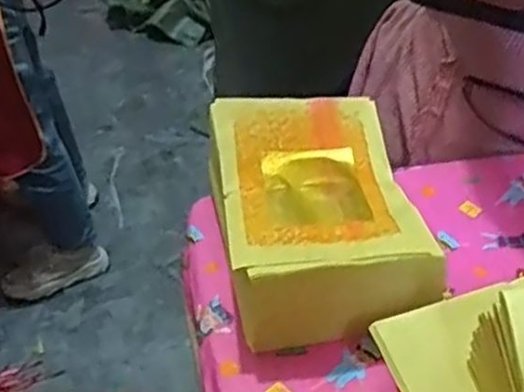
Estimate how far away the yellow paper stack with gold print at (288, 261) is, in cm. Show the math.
Edge pixels: (323, 97), (323, 342)
Real size ≈ 22.4 cm
Size in the image = 342 - 97 = 245 px
Focal length ≈ 720 px
Depth = focal length * real size / size in the image = 720 * 22.4 / 245 = 65.8 cm
